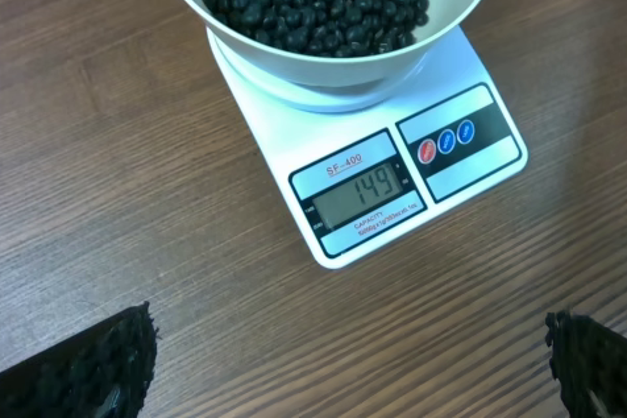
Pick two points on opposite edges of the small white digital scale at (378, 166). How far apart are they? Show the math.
Physical size ≈ 14.9 cm
Edges: (263, 154), (472, 50)
Size in pixels = √((472 − 263)² + (154 − 50)²) = 233 px
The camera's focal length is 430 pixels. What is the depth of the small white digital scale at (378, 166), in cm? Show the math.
Depth = focal length × physical size ÷ size in pixels = 430 × 14.9 ÷ 233 = 27.5 cm
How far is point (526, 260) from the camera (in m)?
0.276
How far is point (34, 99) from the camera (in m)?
0.263
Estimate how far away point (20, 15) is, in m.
0.274
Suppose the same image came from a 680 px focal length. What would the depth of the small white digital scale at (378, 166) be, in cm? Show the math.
Depth = focal length × physical size ÷ size in pixels = 680 × 14.9 ÷ 233 = 43.5 cm
